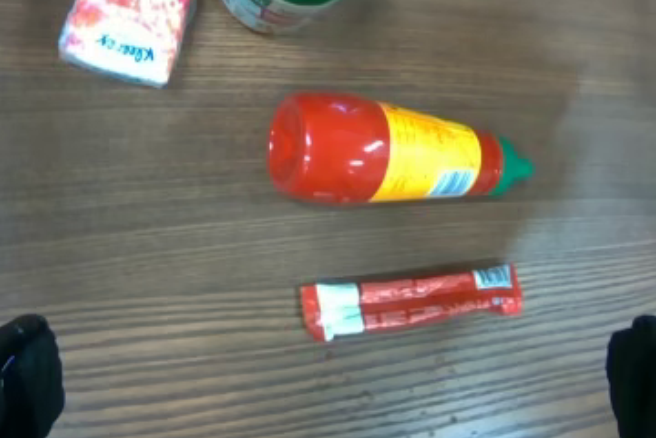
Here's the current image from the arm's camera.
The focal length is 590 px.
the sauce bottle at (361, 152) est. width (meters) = 0.051
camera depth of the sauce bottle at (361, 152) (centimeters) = 30.8
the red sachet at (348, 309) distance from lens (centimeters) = 34.9
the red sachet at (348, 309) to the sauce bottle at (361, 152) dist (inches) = 4.0
